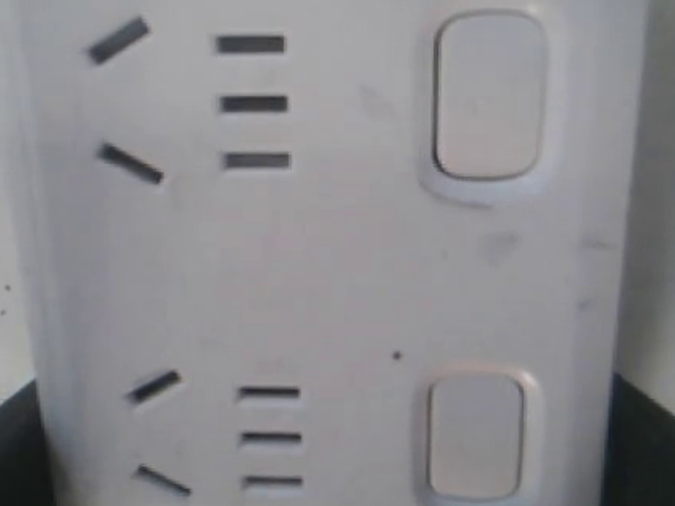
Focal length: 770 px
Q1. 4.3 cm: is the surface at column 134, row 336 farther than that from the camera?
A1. yes

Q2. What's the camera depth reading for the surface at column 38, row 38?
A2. 7.3 cm

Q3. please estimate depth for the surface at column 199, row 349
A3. 8.3 cm

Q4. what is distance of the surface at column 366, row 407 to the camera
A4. 8.2 cm

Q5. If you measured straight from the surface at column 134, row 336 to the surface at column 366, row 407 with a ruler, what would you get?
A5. 2.6 cm

